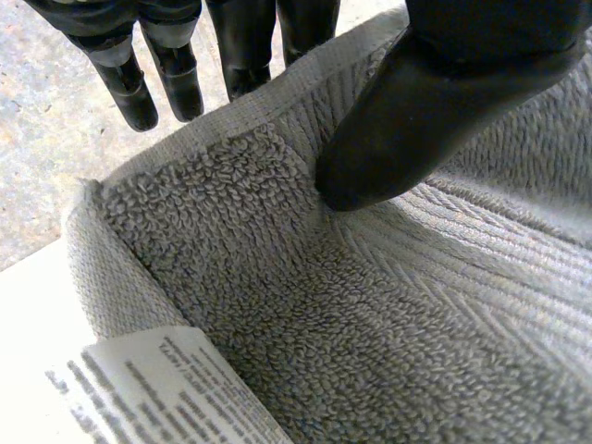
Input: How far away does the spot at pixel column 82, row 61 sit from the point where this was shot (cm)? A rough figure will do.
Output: 47 cm
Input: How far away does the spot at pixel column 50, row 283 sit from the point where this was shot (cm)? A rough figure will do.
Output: 40 cm
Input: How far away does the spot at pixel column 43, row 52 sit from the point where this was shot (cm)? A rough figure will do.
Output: 45 cm
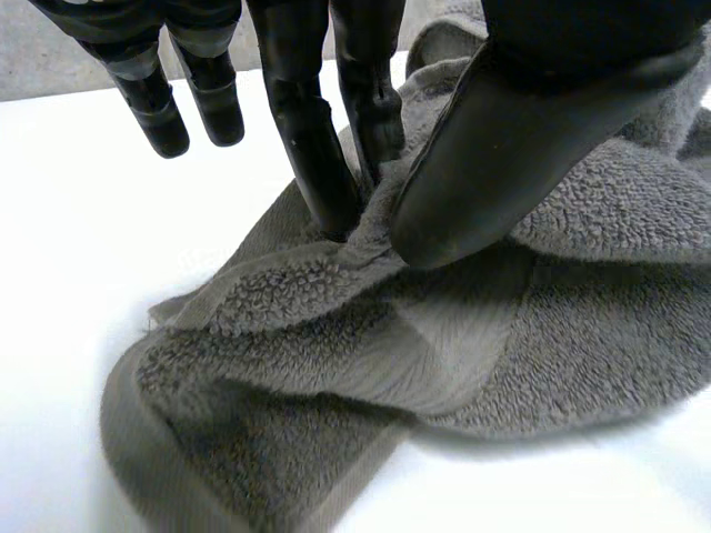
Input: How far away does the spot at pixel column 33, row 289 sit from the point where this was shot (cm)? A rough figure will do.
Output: 30 cm
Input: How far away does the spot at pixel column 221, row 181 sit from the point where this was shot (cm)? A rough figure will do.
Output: 40 cm
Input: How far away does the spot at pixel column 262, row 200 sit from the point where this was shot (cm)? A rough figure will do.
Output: 38 cm
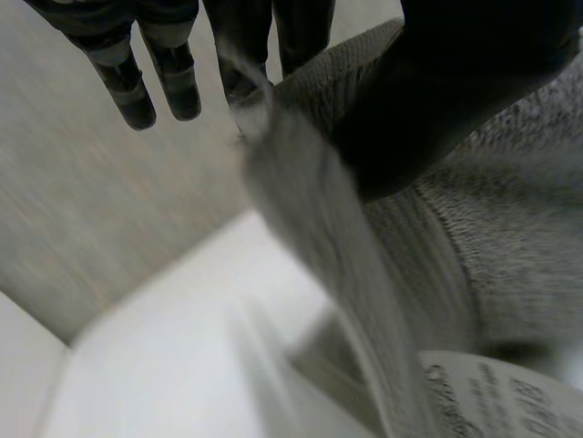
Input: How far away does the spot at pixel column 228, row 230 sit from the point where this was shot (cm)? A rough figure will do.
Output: 63 cm
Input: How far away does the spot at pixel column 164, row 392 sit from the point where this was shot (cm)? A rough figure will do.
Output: 39 cm
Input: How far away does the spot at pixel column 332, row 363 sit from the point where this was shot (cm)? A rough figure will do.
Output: 26 cm
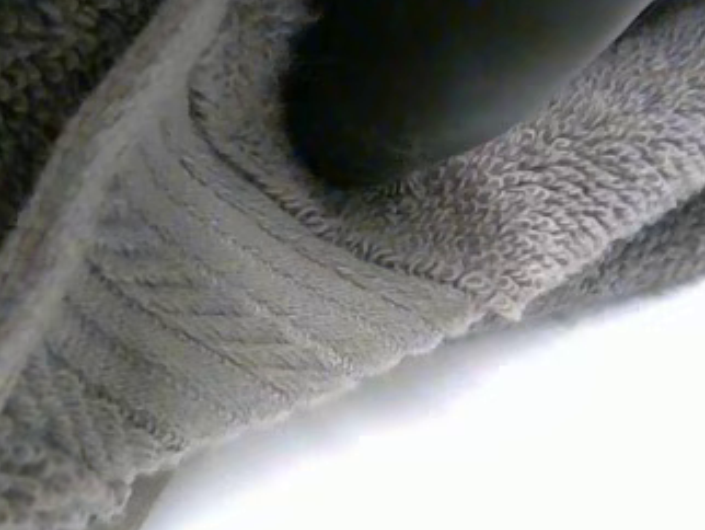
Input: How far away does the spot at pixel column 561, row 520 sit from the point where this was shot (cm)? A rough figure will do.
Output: 24 cm
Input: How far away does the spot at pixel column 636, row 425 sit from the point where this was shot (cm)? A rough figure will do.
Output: 25 cm
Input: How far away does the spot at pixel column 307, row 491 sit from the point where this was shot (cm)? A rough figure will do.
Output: 23 cm
